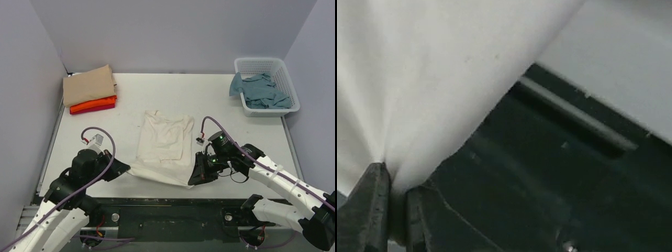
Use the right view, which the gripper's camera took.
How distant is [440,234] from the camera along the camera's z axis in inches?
3.45

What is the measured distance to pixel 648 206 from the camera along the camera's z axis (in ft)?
0.852

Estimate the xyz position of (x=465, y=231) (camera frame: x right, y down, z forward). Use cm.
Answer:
(-0.8, 2.0, 9.1)

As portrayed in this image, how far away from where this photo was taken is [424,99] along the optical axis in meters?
0.127

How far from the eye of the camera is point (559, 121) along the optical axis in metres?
0.263

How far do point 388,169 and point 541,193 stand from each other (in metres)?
0.180

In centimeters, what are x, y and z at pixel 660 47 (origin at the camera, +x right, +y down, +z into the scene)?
(6.3, -3.2, 21.2)

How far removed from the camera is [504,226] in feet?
1.082

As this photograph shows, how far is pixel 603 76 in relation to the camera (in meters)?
0.233

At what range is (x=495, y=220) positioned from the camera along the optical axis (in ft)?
1.089

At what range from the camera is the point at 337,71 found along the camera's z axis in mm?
134

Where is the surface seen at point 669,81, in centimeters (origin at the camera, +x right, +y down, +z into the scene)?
(6.8, -1.9, 21.8)

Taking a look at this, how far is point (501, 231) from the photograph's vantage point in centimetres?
33.6
